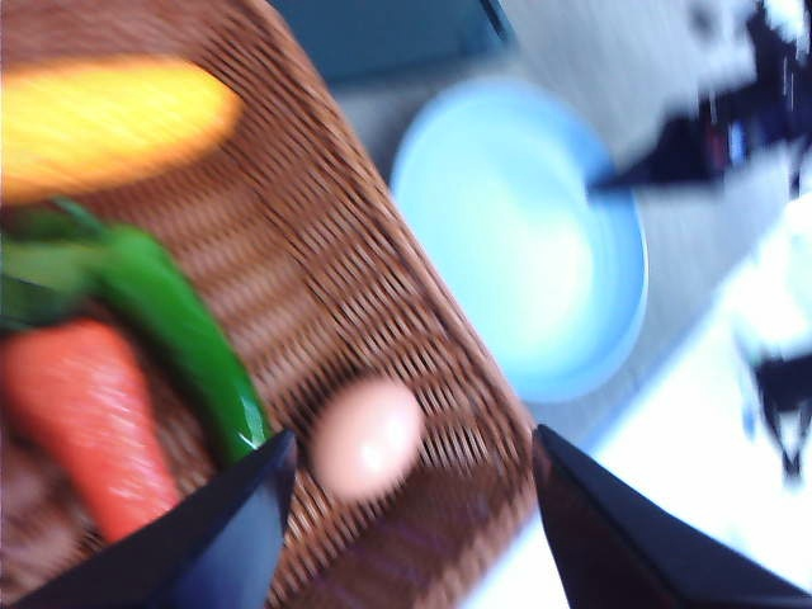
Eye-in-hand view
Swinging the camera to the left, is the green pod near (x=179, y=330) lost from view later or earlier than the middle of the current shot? later
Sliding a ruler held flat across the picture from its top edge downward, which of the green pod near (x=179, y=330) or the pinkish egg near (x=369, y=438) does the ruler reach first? the green pod
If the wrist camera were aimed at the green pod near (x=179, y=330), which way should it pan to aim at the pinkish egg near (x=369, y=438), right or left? right
